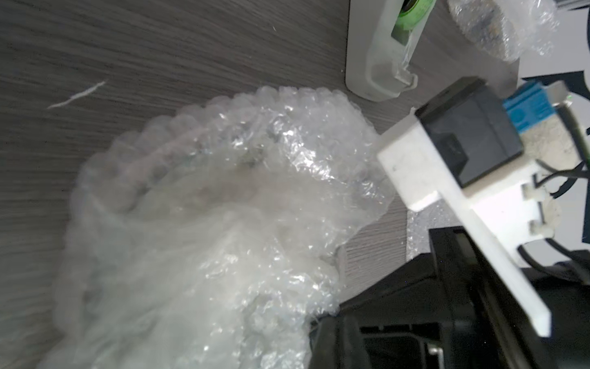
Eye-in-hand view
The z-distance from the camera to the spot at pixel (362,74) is 21.4 centimeters.
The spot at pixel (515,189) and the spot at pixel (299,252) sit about 9.4 centimeters from each other.
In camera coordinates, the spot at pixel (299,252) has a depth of 12.5 centimeters.
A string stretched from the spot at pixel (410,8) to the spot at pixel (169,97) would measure 18.2 centimeters.
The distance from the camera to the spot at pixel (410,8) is 20.0 centimeters.
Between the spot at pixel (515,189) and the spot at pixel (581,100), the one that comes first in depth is the spot at pixel (515,189).
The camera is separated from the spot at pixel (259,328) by 12.1 centimeters.
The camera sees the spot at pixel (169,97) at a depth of 15.4 centimeters.
